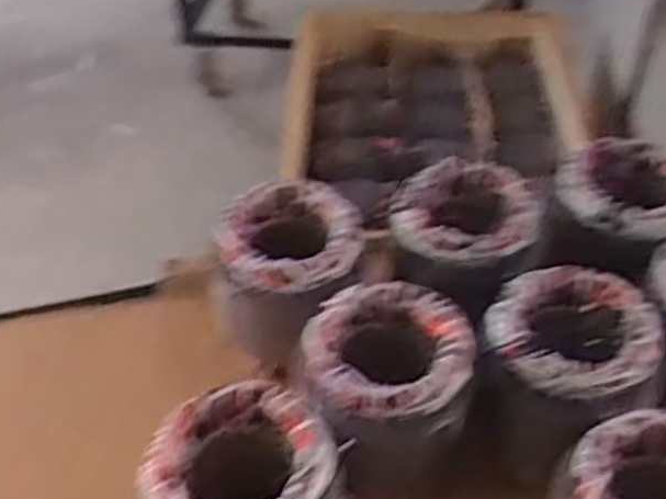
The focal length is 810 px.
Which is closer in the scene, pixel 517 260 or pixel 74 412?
pixel 517 260

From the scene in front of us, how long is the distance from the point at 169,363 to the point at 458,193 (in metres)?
0.384

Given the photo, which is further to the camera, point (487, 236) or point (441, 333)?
point (487, 236)

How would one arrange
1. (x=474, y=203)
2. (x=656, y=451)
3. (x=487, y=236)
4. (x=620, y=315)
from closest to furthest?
(x=656, y=451), (x=620, y=315), (x=487, y=236), (x=474, y=203)

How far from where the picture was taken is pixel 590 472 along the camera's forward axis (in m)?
0.579

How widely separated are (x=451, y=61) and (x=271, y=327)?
63.84 inches

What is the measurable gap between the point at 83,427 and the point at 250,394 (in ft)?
1.247

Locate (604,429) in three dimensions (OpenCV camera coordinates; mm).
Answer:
(203, 135, 609)

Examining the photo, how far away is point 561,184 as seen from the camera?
2.750 feet

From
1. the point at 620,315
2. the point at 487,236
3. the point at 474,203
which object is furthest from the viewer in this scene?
the point at 474,203

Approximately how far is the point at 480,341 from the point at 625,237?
223 mm

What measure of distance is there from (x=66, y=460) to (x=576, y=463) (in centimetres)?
59.7

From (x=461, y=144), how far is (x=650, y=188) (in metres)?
1.212

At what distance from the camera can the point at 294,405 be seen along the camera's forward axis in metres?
0.631

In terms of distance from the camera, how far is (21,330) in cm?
88.9

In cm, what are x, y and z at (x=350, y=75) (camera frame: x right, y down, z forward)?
(4.4, -43.7, 203.7)

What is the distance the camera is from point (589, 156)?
2.862 ft

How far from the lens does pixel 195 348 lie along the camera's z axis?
3.085 ft

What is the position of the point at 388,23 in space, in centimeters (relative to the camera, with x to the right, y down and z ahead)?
(16.8, -68.1, 245.5)

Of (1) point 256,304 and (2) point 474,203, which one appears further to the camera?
(2) point 474,203

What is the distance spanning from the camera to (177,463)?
0.599 m

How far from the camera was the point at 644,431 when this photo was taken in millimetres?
614

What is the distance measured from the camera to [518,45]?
2.242 m
